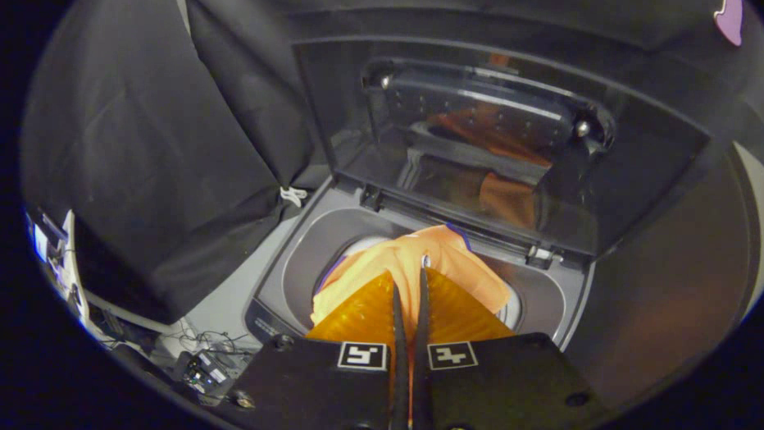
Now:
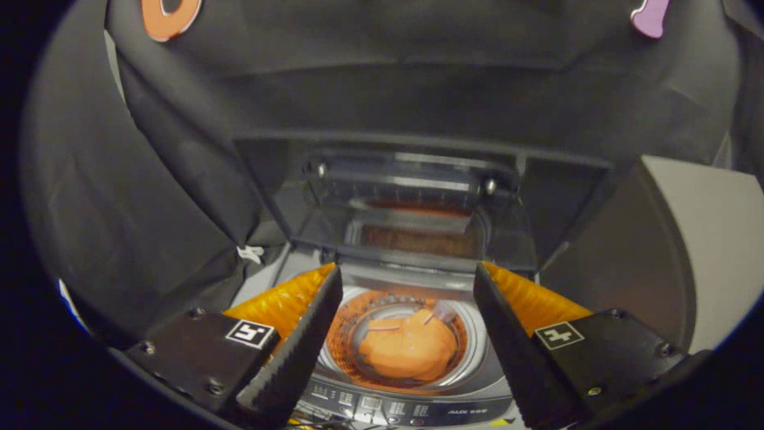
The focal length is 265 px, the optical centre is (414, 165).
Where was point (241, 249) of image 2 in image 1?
[284, 190]
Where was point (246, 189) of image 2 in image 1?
[302, 132]
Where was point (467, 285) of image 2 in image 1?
[515, 259]
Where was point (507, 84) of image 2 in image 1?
[592, 52]
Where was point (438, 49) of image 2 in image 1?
[526, 3]
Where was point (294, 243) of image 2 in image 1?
[337, 176]
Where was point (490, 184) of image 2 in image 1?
[583, 124]
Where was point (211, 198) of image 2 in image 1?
[264, 136]
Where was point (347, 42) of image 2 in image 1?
out of view
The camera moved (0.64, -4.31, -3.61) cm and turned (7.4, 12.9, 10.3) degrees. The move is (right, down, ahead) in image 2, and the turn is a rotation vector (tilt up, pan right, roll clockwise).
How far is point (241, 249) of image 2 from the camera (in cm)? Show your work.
Match in image 1: (284, 190)
Lens distortion: too large to triangulate
Estimated depth ≈ 101.8 cm
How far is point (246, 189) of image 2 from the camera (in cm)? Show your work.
Match in image 1: (302, 132)
Lens distortion: too large to triangulate
Estimated depth ≈ 86.2 cm
